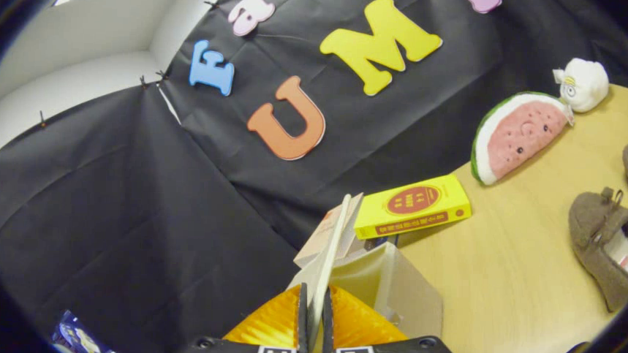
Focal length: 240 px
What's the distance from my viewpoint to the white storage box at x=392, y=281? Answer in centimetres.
20.4 centimetres from the camera.
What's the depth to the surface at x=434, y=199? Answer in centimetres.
Somewhere near 47.6 centimetres.
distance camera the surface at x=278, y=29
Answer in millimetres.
Its depth is about 763 millimetres.
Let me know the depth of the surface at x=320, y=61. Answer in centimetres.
It's 78.1 centimetres away.
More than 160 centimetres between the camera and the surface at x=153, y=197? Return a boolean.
false
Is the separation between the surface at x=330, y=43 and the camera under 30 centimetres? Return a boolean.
false
